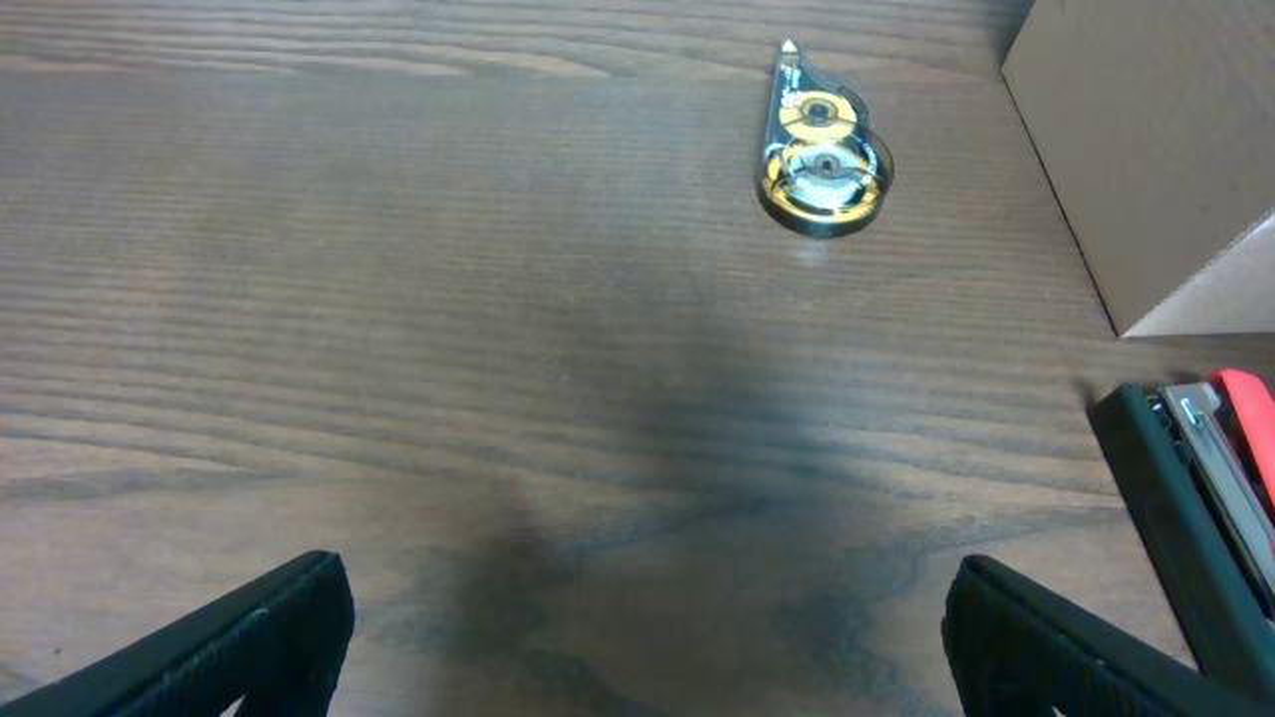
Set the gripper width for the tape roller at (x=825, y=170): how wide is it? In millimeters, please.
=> 45
